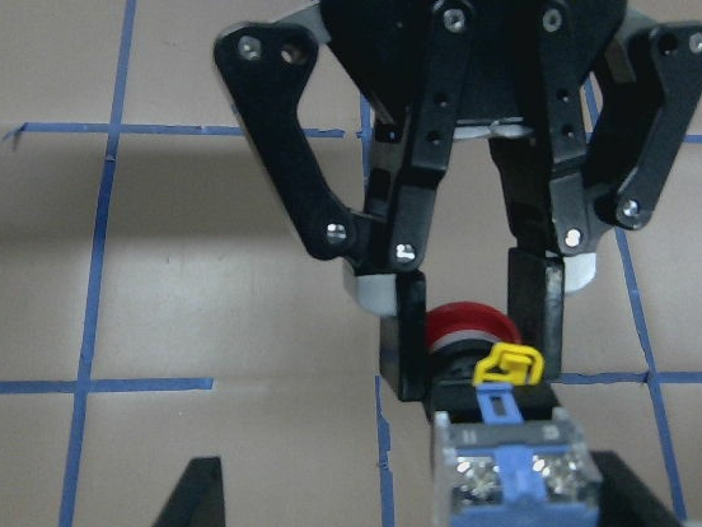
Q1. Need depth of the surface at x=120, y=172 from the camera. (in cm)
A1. Roughly 54.3 centimeters from the viewpoint.

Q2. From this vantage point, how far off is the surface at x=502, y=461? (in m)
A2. Maybe 0.129 meters.

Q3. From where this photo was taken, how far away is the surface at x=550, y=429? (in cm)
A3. I'd estimate 13.4 centimeters.

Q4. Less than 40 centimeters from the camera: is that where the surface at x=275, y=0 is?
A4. No.

